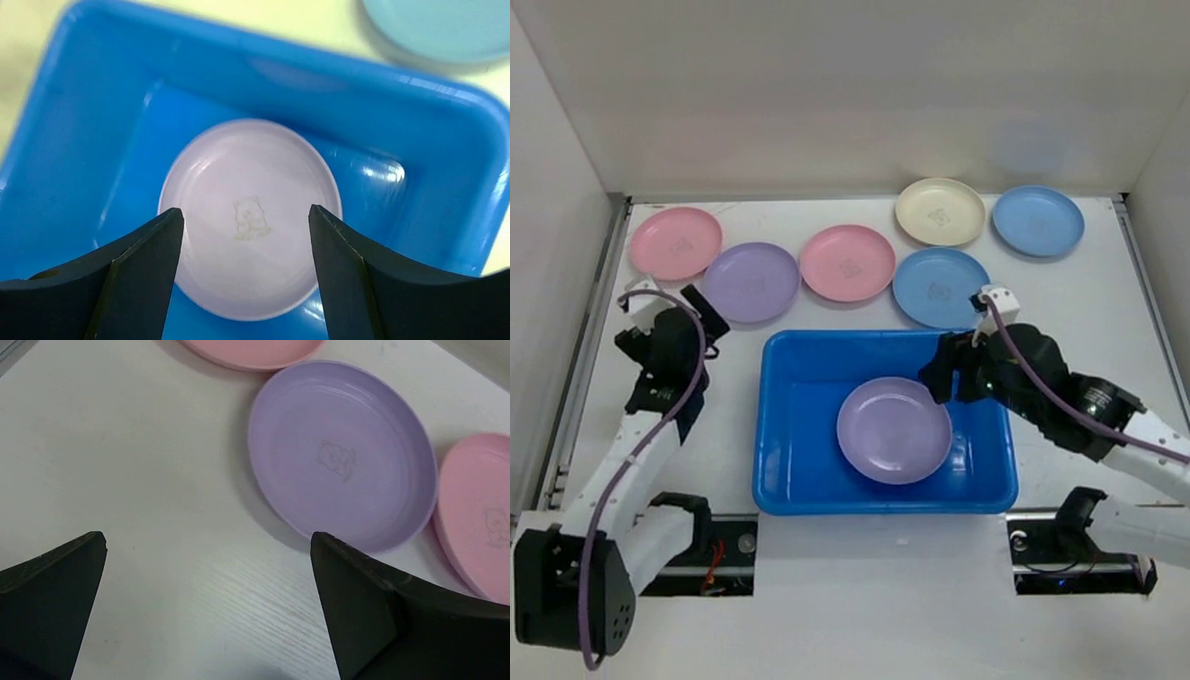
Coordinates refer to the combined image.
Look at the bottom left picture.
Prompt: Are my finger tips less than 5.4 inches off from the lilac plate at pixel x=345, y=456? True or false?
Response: False

